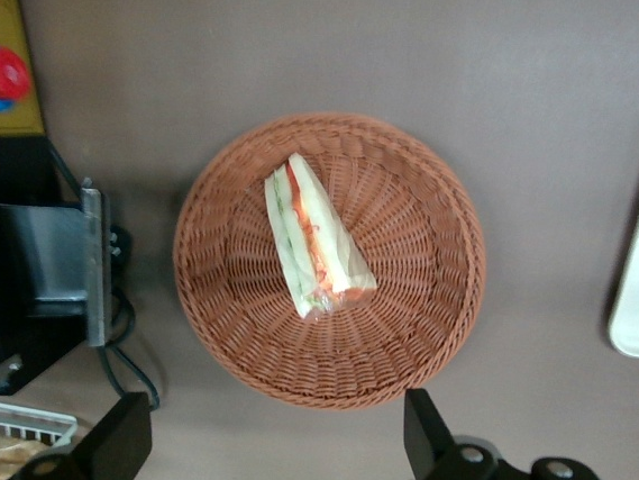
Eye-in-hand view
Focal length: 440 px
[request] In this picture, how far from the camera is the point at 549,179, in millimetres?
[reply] Somewhere near 415 millimetres.
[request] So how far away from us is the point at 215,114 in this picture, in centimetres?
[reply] 43.5 centimetres.
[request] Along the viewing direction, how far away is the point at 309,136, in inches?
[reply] It's 15.2 inches away.
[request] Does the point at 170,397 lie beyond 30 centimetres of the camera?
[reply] yes
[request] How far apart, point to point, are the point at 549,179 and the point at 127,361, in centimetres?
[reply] The distance is about 49.8 centimetres.
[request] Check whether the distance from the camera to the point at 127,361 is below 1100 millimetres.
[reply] yes
